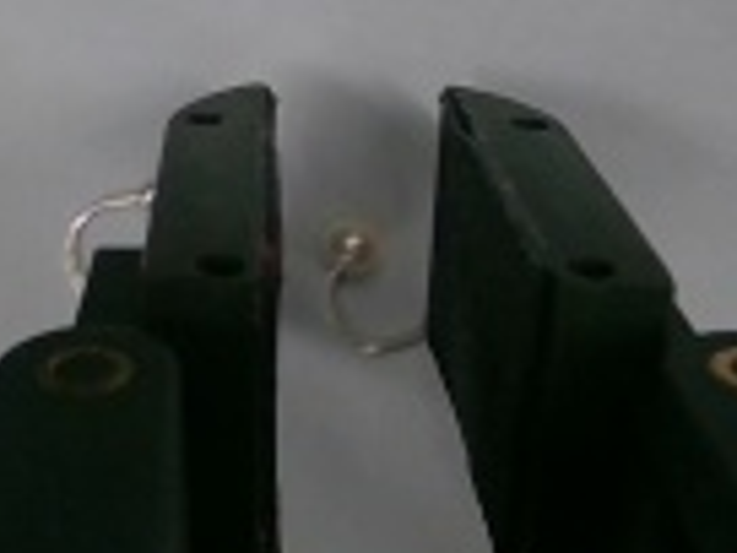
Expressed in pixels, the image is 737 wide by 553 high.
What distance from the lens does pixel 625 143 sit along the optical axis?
0.373 feet

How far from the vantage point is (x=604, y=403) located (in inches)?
2.95

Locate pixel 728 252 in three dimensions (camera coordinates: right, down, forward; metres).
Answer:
(0.034, -0.003, 0.117)

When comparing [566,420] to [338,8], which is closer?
[566,420]

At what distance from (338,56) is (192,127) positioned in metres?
0.027

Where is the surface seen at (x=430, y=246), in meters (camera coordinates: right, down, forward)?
(0.006, -0.003, 0.115)

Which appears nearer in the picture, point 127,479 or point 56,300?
point 127,479

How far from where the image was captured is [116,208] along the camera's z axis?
0.113m

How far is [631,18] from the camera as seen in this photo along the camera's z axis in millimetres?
110

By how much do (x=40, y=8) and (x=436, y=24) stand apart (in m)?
0.037

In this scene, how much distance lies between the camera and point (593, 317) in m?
0.072

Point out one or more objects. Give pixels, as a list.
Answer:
- thin wire hook (349, 246)

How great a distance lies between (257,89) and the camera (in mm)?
106

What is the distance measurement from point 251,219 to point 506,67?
1.70 inches

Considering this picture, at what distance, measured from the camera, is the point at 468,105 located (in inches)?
3.74

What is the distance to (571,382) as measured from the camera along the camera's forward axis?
0.074 m

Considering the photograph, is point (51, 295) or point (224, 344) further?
point (51, 295)
